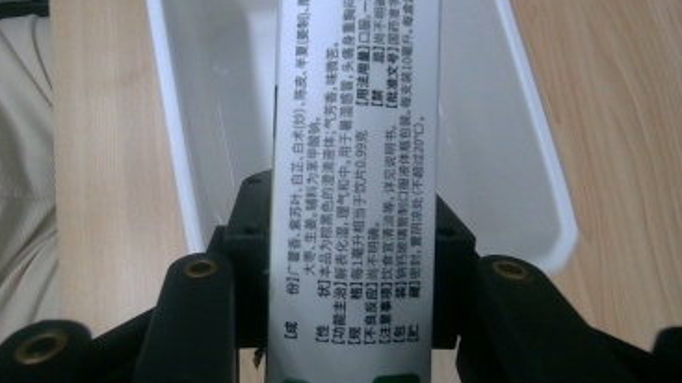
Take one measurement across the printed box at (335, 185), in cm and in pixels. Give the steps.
True size ≈ 2.9 cm
Endpoints: (272, 184), (435, 187)
Size in the image = sqrt((435 - 272)^2 + (187 - 184)^2) = 163 px
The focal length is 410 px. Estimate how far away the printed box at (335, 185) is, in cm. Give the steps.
Distance = focal length * true size / size in the image = 410 * 2.9 / 163 = 7.3 cm
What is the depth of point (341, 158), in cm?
7.2
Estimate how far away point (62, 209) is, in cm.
31.1
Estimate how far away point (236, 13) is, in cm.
33.4
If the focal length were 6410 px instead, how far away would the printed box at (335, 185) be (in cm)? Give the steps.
Distance = focal length * true size / size in the image = 6410 * 2.9 / 163 = 114.0 cm
